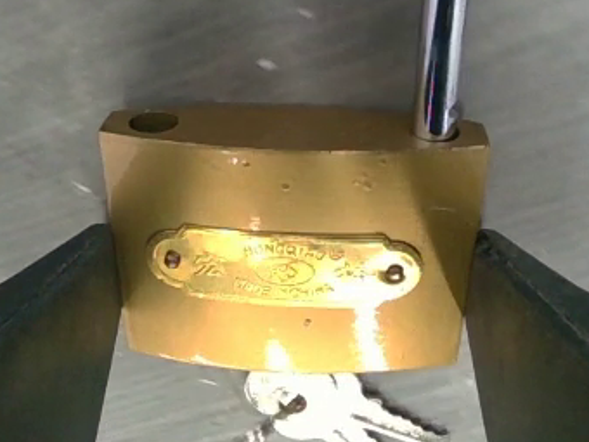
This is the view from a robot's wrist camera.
Q: Tell me the distance from the viewpoint to point 151,326. (in cm) Leave out the unit.
A: 14.7
Q: Along the viewing direction, how far away is point 286,359? (in cm) Leave out the unit.
A: 14.6
Q: Is point 430,99 nearer to the point the photo was taken from than point 546,406?
A: no
Q: Estimate how far from the lens point 449,78 is. (in cm) Leave out the unit.
A: 12.1
Q: closer one? point 35,368 / point 146,399
A: point 35,368
Q: Q: distance between point 430,99 and point 35,368? (in cm) Leave out the unit.
A: 7.2
